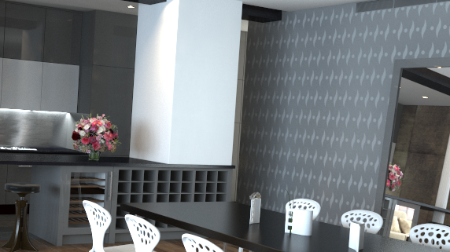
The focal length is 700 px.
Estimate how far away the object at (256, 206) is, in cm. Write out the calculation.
Edge pixels: (255, 192), (255, 223)
True size ≈ 24.0 cm
Size in pixels = 223 − 192 = 31 px
Depth = focal length × true size ÷ size in pixels = 700 × 24.0 ÷ 31 = 541.9 cm
